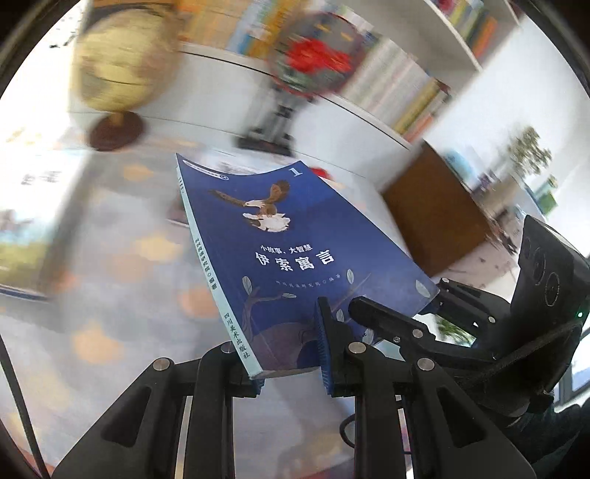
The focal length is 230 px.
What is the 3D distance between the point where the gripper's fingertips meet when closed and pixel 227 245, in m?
0.056

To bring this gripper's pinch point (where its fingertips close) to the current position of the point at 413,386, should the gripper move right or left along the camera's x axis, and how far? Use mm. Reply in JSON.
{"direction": "right", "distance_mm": 44}

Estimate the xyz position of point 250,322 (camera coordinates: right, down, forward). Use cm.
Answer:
(-2.0, 3.6, 10.1)

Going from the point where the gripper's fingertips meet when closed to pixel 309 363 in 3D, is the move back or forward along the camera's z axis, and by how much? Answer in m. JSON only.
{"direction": "back", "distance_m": 0.021}

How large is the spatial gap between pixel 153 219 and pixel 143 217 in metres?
0.015

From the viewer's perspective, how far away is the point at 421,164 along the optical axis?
1.986ft

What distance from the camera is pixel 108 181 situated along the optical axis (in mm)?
247

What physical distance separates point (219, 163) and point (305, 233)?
275 mm

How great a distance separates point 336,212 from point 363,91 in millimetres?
466

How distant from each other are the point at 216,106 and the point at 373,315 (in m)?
0.505

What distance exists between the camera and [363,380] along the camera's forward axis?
0.066 meters

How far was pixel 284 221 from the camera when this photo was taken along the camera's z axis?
0.704ft

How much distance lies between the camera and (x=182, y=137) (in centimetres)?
38.8

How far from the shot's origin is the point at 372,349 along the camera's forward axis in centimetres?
8.2

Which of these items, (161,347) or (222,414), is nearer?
(222,414)

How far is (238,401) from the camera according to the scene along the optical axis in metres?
0.198

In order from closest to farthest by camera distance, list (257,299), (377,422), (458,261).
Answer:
1. (377,422)
2. (257,299)
3. (458,261)

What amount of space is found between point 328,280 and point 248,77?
0.448 metres

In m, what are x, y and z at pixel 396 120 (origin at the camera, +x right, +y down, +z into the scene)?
(0.315, -0.381, 0.565)

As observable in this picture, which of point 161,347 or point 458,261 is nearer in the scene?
point 161,347

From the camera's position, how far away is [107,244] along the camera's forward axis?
0.209 metres

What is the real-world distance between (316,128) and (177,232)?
1.388 ft

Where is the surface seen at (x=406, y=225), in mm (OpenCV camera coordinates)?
(355, -62, 645)

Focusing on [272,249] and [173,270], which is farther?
[173,270]

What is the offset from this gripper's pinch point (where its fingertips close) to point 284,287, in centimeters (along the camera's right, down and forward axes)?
(-0.6, -0.6, 1.9)

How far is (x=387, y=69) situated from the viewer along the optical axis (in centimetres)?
41.6

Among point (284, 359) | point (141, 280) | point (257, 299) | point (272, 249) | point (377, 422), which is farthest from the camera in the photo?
point (141, 280)
